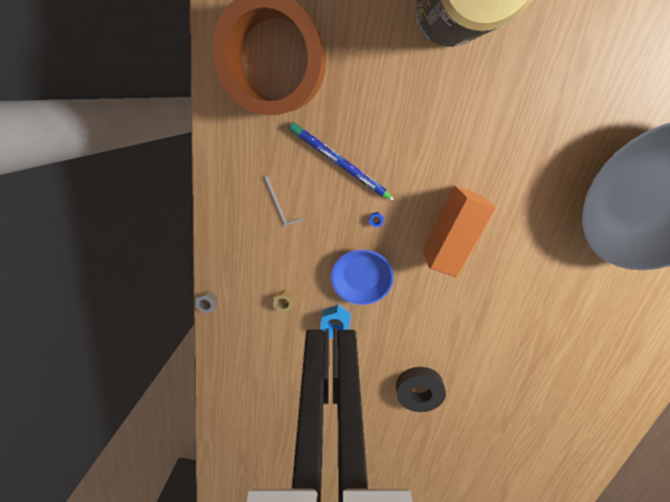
Q1. For the log: distance between the pen at (338, 160) and the bowl at (362, 277)?
A1. 155 millimeters

Q2. I want to know how far the nut at (376, 224) is from the point at (255, 345).
A2. 259 millimeters

Q3. How far does the nut at (376, 224) lie from the point of view of this shot?
A3. 429 millimeters

Q4. Let me know the depth of the block at (458, 231).
A4. 379 millimeters

Q5. Give me the range from the camera to the point at (629, 197).
A5. 399 millimeters

